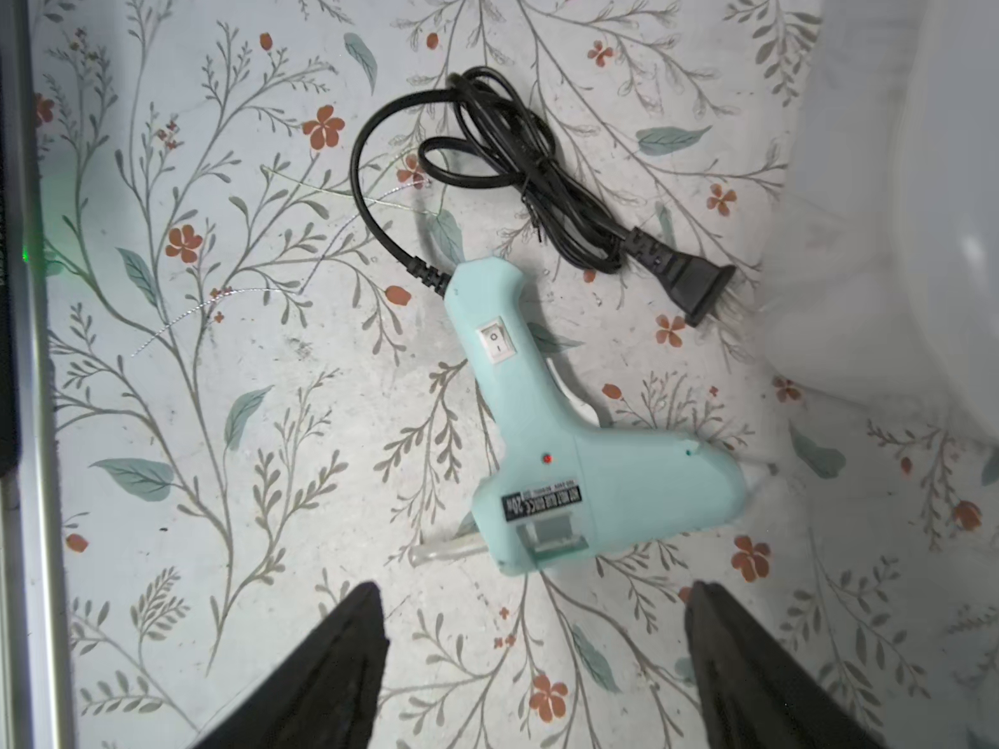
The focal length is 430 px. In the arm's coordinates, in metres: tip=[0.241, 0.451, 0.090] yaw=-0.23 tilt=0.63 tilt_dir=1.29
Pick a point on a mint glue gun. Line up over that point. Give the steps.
Mint glue gun: at (592, 489)
Going straight down, the gripper lands at: (538, 543)
Offset right in the picture ≈ 0.019 m
Offset up in the picture ≈ 0.018 m
Picture right, in the arm's axes = (cos(yaw), sin(yaw)) = (cos(-0.23), sin(-0.23)) = (0.974, -0.228)
Picture up, in the arm's axes = (-sin(yaw), cos(yaw)) = (0.228, 0.974)
Move = offset right × picture right + offset up × picture up = 0.019 × (0.974, -0.228) + 0.018 × (0.228, 0.974) = (0.023, 0.013) m
New position = tip + move = (0.241, 0.451) + (0.023, 0.013) = (0.264, 0.464) m
Length of the move = √(0.023² + 0.013²) = 0.026 m
Lined up to begin with (within 0.02 m)? 0.026 ≥ 0.02, so no
